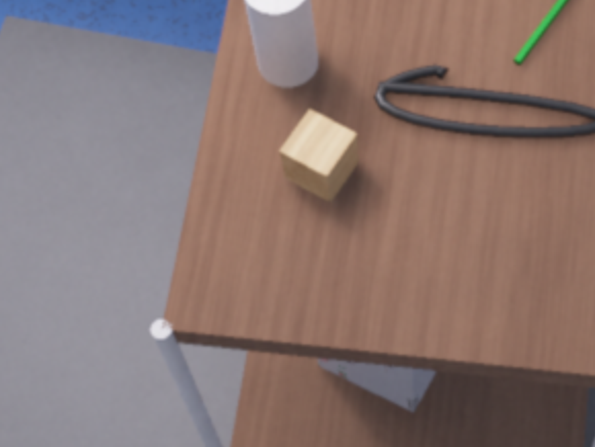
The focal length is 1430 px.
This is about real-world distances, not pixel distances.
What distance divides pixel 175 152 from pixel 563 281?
411 mm

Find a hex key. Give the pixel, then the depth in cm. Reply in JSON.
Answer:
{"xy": [552, 13], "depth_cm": 74.3}

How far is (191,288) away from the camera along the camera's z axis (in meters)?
0.693

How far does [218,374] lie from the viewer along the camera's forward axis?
941 millimetres

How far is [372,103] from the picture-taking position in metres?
0.732

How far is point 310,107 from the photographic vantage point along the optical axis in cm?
73.4

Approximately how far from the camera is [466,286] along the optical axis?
0.682 m

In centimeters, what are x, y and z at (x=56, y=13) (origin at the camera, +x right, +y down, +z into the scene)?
(-17.8, -15.5, 108.4)

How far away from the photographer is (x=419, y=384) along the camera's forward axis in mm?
875

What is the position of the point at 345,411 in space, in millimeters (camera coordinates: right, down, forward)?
(31, 120, 904)

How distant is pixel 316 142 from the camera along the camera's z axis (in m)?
0.693

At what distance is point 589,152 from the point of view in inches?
27.91

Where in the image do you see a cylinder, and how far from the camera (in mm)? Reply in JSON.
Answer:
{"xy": [282, 21], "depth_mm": 690}
